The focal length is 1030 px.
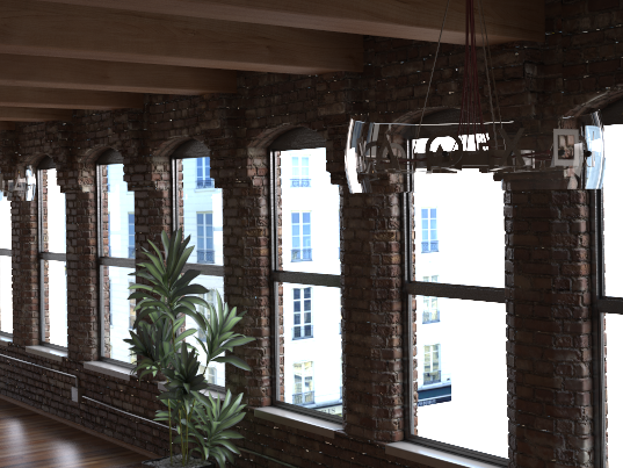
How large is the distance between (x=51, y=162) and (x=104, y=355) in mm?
2316

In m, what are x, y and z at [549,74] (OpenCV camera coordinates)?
(1.28, -0.86, 5.63)

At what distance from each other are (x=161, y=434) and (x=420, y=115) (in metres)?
6.65

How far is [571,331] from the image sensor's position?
5706 mm

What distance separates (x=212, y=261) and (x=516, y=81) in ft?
12.5

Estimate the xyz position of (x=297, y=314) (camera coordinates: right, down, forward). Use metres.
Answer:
(-0.11, 0.60, 7.78)

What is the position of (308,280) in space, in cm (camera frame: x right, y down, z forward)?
(-3, 34, 764)

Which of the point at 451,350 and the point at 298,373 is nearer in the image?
the point at 451,350

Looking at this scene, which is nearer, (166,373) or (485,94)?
(485,94)

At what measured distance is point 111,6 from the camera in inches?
168

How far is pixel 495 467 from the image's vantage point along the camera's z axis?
6242 millimetres

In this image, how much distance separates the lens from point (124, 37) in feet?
18.6

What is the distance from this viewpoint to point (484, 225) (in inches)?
250

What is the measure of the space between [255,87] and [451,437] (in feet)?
9.67

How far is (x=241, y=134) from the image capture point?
7.90 m

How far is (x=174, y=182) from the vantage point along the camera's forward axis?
9.11 metres

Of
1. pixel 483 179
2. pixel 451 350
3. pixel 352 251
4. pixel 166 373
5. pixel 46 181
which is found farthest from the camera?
pixel 46 181

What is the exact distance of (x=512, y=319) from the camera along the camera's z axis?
5976 millimetres

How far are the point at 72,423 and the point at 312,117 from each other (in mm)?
4918

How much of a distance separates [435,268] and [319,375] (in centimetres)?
143

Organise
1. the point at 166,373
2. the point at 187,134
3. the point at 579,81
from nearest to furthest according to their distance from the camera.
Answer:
1. the point at 579,81
2. the point at 166,373
3. the point at 187,134

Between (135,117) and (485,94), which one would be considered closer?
(485,94)

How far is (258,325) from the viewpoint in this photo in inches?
315
